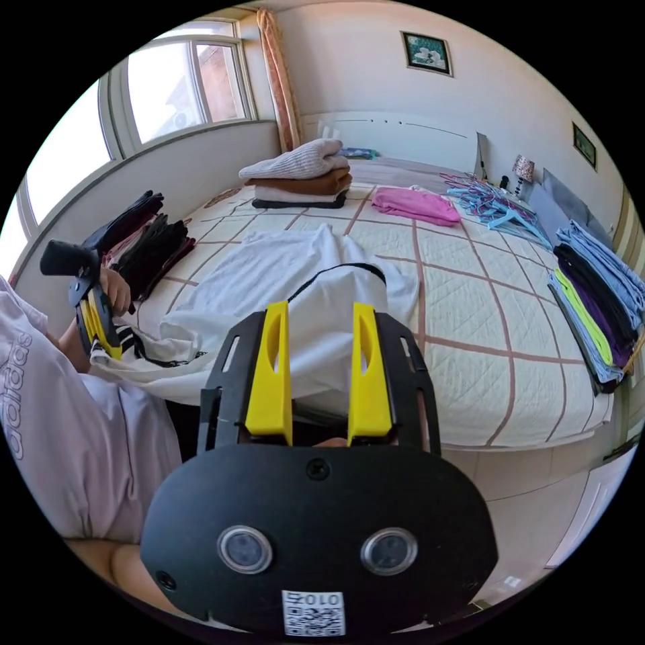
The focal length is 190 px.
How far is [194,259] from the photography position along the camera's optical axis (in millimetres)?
537

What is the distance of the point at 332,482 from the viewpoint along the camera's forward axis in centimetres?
4.2

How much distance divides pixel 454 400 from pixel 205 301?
550 millimetres

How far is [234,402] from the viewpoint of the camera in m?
0.066

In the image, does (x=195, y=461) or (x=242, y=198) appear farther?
(x=242, y=198)

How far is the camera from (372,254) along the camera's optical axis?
425mm

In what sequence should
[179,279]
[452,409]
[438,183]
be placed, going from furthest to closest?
[438,183] > [179,279] > [452,409]

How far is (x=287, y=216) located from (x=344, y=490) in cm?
74.7

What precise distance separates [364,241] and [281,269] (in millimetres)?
238

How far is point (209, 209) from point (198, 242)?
0.458m

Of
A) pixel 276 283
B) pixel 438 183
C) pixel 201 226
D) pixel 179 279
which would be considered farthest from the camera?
pixel 438 183

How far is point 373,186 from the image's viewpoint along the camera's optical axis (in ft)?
2.554

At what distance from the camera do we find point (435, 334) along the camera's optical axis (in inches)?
11.63

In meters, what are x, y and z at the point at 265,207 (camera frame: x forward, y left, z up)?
(0.692, 0.245, 0.522)

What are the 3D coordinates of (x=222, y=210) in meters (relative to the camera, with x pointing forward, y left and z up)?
(0.799, 0.530, 0.628)

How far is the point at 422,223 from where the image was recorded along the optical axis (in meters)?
0.521

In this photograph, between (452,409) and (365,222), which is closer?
(452,409)

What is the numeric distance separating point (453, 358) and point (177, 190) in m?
1.574

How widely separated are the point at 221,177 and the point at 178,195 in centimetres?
41.9

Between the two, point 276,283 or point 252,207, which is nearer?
point 276,283

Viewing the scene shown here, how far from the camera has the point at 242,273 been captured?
434 mm

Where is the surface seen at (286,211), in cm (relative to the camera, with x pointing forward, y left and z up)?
(64.2, 13.8, 45.5)

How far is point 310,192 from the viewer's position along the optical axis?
0.587 metres
